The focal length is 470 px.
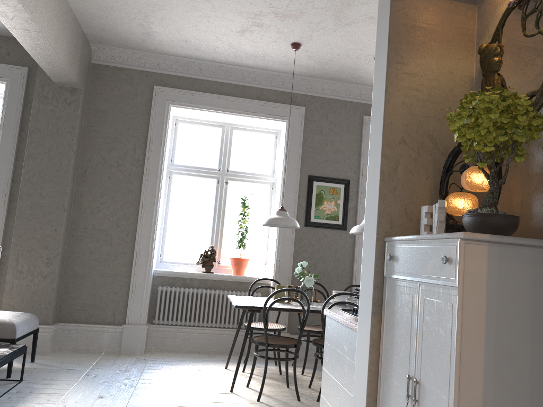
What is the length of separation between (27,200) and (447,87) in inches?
170

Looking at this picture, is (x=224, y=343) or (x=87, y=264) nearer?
(x=87, y=264)

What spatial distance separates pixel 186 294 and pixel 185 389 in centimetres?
153

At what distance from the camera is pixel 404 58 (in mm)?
2256

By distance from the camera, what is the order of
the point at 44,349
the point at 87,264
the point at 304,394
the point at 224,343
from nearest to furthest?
1. the point at 304,394
2. the point at 44,349
3. the point at 87,264
4. the point at 224,343

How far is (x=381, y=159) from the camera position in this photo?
2.18m

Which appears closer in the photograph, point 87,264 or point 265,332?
point 265,332

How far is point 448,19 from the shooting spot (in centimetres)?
232

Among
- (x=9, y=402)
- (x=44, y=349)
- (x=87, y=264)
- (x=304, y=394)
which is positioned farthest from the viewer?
(x=87, y=264)

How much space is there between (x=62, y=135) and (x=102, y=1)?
1.50 m

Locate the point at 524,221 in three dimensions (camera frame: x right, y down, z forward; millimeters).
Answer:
(918, 72, 1852)

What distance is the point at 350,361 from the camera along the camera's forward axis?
2461 mm

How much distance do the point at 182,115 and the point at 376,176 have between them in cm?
398

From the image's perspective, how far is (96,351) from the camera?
16.3 feet

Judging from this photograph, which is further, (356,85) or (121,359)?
(356,85)

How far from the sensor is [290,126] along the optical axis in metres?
5.59

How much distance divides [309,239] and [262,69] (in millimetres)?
2051

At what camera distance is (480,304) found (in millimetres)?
1503

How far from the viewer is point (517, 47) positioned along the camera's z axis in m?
2.00

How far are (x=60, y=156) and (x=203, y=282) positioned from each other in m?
2.06

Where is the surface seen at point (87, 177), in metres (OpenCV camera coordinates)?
(-2.23, -0.29, 5.13)

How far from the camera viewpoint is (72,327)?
492cm

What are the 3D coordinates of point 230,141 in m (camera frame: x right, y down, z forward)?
(-0.77, -0.77, 5.87)
